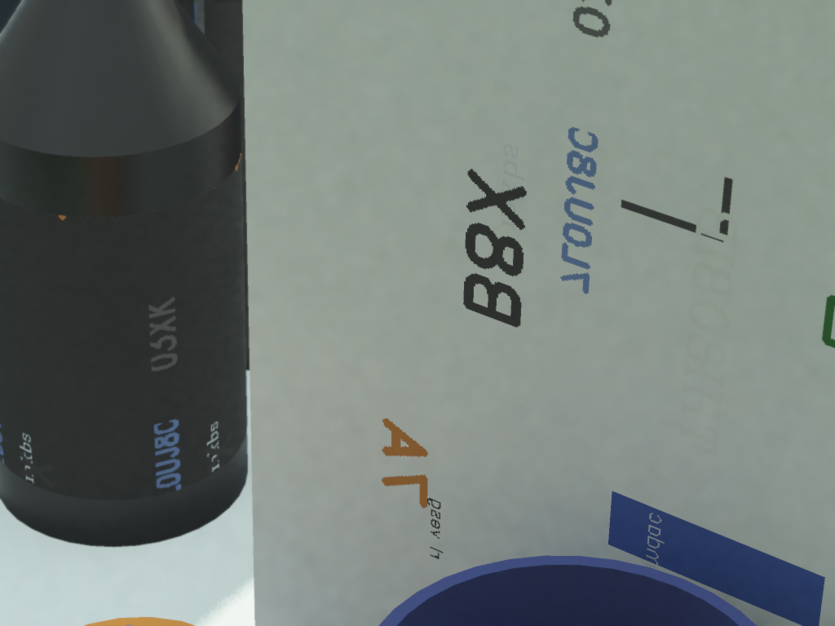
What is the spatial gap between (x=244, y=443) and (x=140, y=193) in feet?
0.32

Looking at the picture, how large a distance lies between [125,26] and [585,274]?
158 millimetres

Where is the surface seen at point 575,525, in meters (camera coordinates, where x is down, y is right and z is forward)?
(0.044, 0.033, 0.529)

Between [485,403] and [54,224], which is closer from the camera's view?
[485,403]

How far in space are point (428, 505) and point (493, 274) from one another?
2.58 inches

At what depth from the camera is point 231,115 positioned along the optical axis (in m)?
0.62

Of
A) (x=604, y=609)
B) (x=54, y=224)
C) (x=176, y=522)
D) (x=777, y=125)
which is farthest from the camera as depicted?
(x=176, y=522)

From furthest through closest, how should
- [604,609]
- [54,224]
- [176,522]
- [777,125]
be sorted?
[176,522]
[54,224]
[604,609]
[777,125]

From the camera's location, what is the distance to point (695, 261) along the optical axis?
48.0 centimetres

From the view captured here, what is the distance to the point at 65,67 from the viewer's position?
60.0cm

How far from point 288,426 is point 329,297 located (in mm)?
40

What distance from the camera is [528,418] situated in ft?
1.72

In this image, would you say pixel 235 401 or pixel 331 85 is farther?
pixel 235 401

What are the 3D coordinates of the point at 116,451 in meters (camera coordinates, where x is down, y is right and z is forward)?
(0.035, -0.076, 0.643)

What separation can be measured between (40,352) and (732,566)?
0.670 ft

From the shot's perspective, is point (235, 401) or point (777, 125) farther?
point (235, 401)

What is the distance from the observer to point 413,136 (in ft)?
1.67

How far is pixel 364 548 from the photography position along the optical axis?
0.57 m

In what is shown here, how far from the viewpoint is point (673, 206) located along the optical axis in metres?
0.48

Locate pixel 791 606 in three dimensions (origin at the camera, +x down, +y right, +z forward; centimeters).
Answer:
(5.8, 7.4, 50.3)

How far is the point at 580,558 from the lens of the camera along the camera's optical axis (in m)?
0.50

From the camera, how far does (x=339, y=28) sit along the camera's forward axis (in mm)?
508

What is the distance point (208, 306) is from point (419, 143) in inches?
5.56
